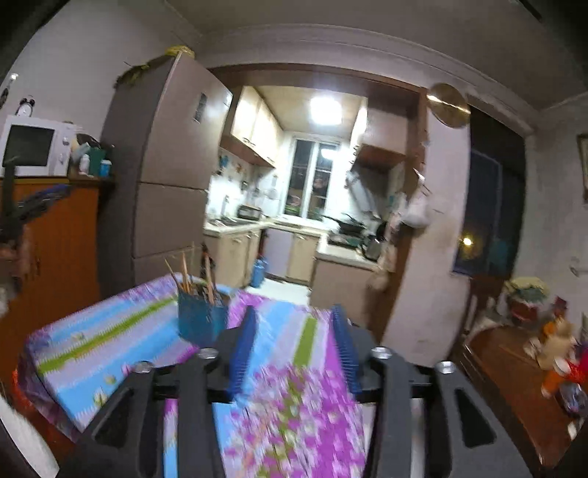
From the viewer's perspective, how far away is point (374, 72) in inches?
44.60

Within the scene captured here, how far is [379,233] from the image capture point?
4.832ft

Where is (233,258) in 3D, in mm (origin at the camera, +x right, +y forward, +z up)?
(-588, 2179, -76)

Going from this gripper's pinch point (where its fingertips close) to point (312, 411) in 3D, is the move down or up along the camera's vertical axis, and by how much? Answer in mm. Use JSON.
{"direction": "down", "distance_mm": 276}

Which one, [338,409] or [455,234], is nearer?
[338,409]

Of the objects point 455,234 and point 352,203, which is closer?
point 455,234

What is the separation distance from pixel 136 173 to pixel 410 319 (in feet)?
5.972

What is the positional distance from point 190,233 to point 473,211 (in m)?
1.922

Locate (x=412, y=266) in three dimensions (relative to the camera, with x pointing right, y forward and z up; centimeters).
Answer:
(76.5, 130.5, -9.8)

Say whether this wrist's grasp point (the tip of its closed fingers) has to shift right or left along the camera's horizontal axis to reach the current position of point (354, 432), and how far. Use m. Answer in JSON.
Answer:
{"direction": "right", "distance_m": 0.112}

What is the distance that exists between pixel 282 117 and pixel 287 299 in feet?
8.158

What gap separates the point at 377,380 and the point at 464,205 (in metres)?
1.638

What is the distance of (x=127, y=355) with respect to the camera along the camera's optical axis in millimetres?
372

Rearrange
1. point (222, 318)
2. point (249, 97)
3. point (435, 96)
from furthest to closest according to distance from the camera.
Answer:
point (249, 97), point (435, 96), point (222, 318)

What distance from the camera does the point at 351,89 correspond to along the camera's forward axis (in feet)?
4.448

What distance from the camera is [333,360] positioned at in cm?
54.4

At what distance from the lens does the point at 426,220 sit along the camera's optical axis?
121.8cm

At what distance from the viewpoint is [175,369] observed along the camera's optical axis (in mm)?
72

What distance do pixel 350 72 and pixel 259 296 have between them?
5.016ft

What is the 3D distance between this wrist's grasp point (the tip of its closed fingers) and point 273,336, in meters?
0.536

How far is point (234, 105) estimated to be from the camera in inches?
69.78

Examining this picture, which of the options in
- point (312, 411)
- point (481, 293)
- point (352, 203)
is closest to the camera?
point (312, 411)

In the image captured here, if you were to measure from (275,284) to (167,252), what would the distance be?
215.2cm

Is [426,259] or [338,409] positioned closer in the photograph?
[338,409]

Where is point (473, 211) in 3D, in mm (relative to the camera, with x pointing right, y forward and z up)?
(1293, 1227, 280)

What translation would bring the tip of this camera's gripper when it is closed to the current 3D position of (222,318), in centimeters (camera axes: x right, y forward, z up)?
(-16.0, 35.3, -11.8)

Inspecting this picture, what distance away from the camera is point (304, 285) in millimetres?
3286
